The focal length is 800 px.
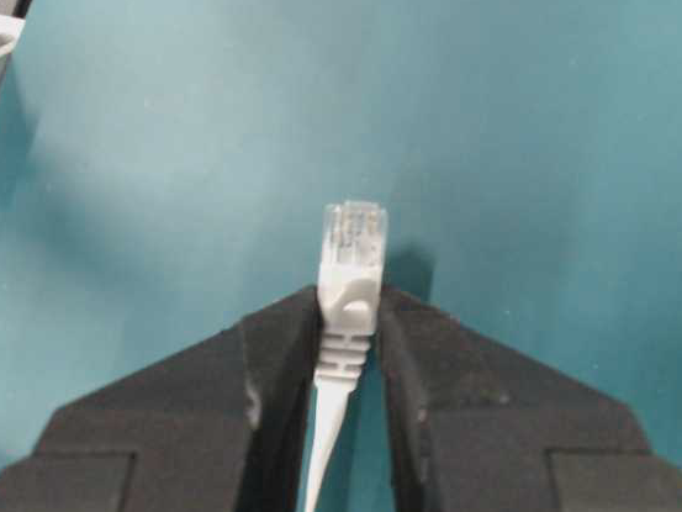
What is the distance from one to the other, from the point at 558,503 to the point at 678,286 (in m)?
0.10

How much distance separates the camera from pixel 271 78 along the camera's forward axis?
177 millimetres

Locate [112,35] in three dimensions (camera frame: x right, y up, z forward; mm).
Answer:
(-51, 50, 184)

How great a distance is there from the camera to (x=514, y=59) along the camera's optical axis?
168mm

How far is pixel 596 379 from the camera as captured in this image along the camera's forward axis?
6.08 inches

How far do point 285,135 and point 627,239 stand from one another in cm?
7.4

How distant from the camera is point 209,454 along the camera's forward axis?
0.07 meters

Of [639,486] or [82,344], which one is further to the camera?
[82,344]

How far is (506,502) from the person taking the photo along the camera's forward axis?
6.9 centimetres

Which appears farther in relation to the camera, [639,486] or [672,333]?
[672,333]

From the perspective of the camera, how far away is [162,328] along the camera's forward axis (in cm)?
17.0

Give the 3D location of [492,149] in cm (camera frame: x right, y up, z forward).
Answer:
(3.1, 2.2, 16.5)

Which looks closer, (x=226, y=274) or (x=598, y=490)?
(x=598, y=490)

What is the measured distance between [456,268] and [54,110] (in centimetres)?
9.7

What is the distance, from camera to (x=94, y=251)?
0.575ft

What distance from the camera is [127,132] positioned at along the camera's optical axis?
0.589 ft

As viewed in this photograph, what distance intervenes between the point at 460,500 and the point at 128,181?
0.417 ft

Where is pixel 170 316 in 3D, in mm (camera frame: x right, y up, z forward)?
(-36, -13, 171)

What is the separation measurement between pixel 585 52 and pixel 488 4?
0.02 m

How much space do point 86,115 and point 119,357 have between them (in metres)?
0.06

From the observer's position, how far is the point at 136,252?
174mm
